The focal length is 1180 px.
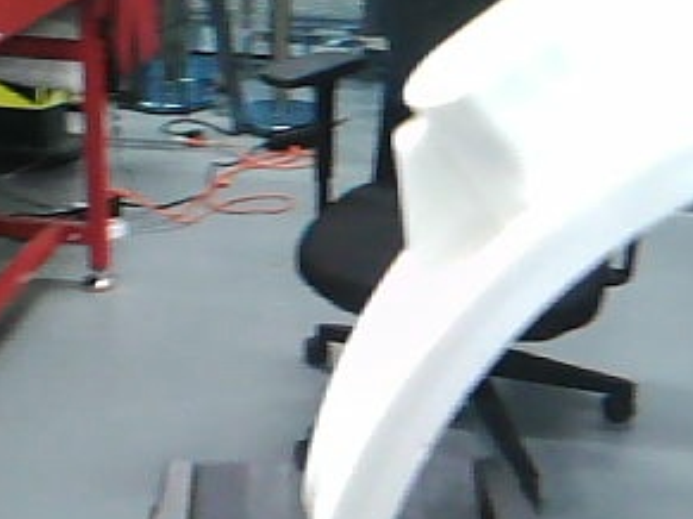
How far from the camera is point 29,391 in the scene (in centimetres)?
225.9

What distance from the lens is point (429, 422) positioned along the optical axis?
0.087 metres

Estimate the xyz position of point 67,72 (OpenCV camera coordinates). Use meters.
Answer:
(-0.598, -0.402, 2.516)

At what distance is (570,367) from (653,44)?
6.868 ft

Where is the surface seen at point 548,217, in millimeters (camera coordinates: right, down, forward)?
(15, -3, 85)

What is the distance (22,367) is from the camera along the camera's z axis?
233.4 cm

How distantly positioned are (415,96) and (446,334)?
0.022 m

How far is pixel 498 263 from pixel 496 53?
0.019m

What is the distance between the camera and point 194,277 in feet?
8.931

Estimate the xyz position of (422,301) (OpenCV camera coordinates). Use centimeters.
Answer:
(0.6, 0.3, 9.3)

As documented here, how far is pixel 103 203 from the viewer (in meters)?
2.620

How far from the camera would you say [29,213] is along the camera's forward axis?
119.32 inches

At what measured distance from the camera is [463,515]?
0.098 meters

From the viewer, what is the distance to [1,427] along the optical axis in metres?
2.137

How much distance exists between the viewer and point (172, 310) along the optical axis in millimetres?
2574

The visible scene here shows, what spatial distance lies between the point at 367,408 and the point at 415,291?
0.039 ft
